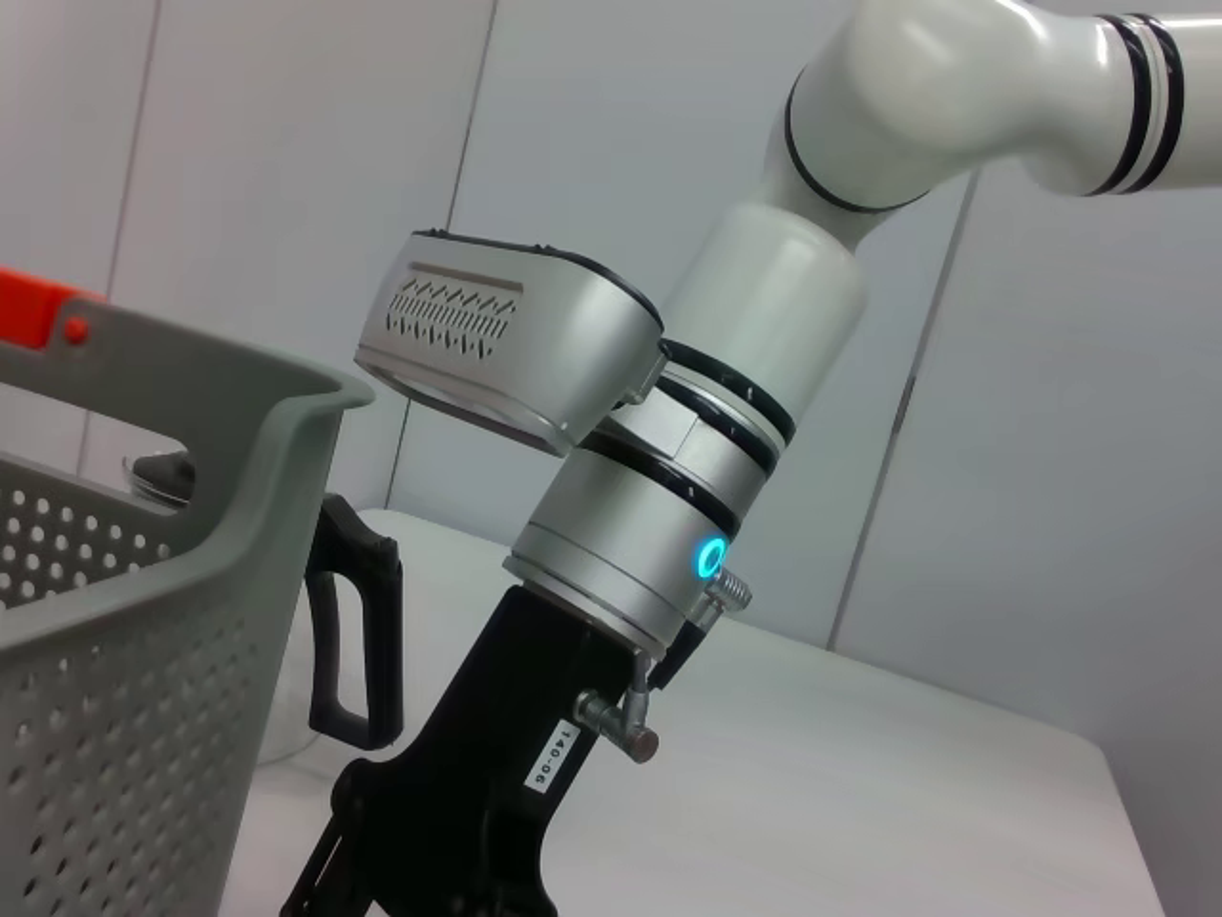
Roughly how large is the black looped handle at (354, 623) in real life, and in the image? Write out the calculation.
True size ≈ 10.4 cm
Edges: (353, 508), (356, 745)
Size in the image = √((356 - 353)² + (745 - 508)²) = 237 px
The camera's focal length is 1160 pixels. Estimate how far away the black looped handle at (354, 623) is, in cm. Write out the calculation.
Distance from the camera = focal length × true size / size in the image = 1160 × 10.4 / 237 = 50.9 cm
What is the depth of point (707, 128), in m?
0.903
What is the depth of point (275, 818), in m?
0.474
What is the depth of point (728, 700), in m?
0.737
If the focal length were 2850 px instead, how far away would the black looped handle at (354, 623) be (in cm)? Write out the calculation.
Distance from the camera = focal length × true size / size in the image = 2850 × 10.4 / 237 = 125.1 cm
